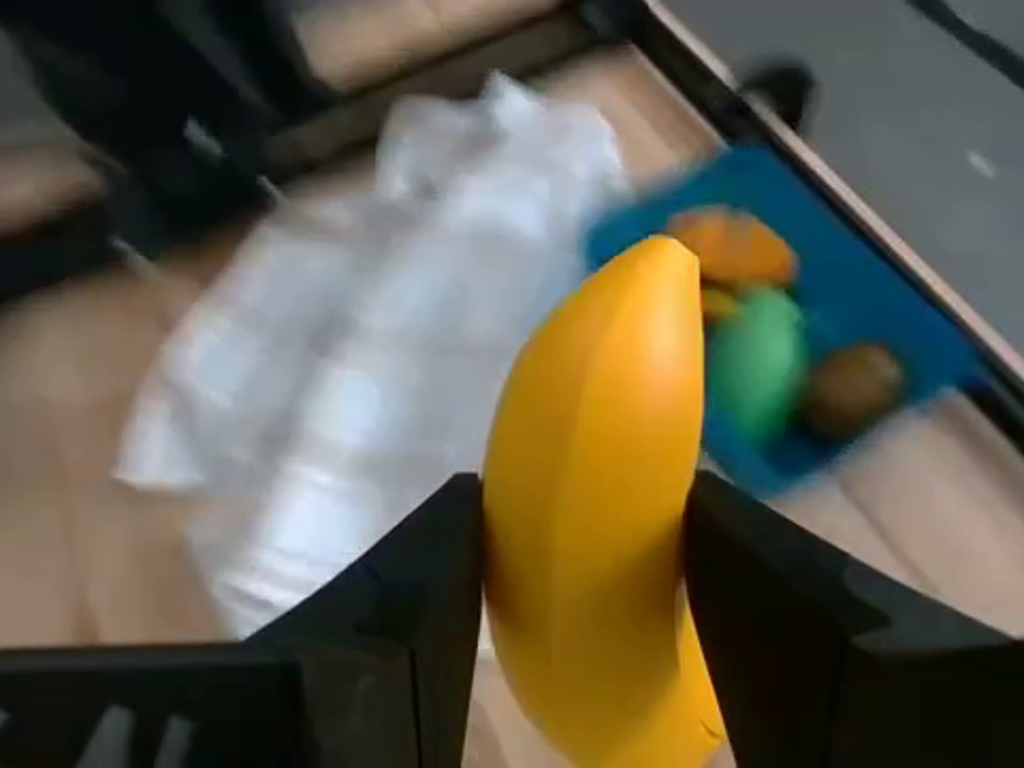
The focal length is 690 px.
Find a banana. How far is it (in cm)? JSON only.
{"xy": [594, 438], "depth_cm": 8.6}
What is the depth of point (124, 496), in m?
0.414
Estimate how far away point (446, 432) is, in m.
0.385
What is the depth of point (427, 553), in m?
0.077
